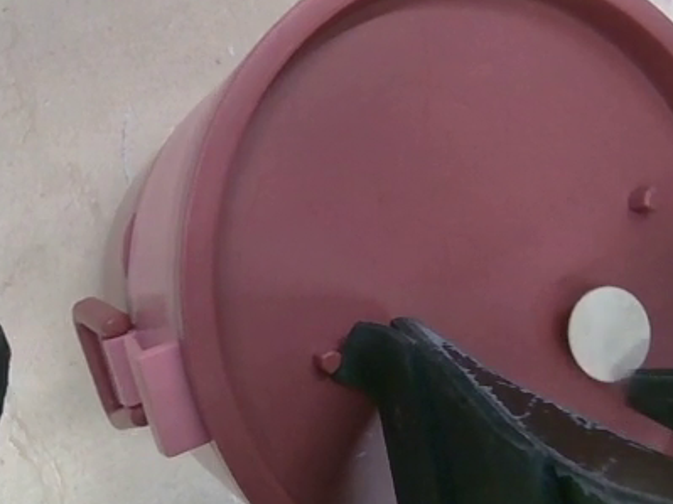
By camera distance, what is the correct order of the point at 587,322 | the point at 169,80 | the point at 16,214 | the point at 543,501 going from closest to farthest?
the point at 543,501 < the point at 587,322 < the point at 16,214 < the point at 169,80

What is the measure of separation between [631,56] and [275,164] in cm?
9.4

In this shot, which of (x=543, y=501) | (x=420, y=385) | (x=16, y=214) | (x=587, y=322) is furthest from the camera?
(x=16, y=214)

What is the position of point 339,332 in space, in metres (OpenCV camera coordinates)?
(0.000, 0.016, 0.150)

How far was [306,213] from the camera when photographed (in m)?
0.15

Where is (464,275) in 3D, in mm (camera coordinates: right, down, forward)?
(27, 5, 163)

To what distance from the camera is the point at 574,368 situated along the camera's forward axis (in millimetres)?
169

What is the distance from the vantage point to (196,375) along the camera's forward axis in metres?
0.13

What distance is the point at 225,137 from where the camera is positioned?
0.13m

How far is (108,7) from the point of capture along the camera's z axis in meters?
0.29

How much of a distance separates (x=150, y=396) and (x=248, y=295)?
0.090 ft

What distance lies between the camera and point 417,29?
160 mm

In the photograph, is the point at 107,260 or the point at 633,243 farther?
the point at 107,260

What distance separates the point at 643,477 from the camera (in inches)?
2.99

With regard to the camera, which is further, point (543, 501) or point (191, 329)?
point (191, 329)

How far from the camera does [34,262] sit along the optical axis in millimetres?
271

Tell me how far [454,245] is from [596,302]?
0.03m

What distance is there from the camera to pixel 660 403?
15.8 cm

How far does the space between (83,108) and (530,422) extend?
0.785 ft

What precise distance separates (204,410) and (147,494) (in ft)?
0.58

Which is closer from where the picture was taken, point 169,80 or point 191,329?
point 191,329

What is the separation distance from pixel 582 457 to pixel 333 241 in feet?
0.25

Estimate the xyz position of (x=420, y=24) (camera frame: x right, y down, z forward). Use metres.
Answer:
(0.018, -0.050, 0.161)
